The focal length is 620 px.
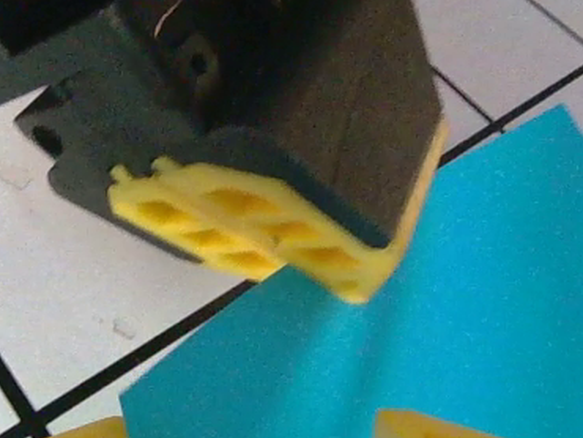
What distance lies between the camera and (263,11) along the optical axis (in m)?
0.091

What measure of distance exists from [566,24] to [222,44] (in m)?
0.291

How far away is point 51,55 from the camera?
76 mm

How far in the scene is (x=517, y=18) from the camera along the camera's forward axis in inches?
12.19

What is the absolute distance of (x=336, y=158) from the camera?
0.292ft

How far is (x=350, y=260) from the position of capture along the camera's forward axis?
110 millimetres

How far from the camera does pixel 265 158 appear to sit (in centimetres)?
8.2

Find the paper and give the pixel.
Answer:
(527, 304)

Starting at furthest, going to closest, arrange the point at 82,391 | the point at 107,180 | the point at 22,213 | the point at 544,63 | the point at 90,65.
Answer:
the point at 544,63 > the point at 22,213 > the point at 82,391 > the point at 107,180 > the point at 90,65

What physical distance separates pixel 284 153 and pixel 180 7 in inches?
0.88

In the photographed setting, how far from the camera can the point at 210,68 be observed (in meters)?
0.079

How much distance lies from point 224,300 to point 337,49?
93 mm

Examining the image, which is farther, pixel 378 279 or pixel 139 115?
pixel 378 279

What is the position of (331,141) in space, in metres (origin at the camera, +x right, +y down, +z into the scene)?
(0.006, -0.011, 0.089)

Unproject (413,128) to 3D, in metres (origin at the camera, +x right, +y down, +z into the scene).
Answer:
(0.021, -0.016, 0.110)

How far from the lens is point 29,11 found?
0.080 meters

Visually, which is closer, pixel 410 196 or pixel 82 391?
pixel 410 196
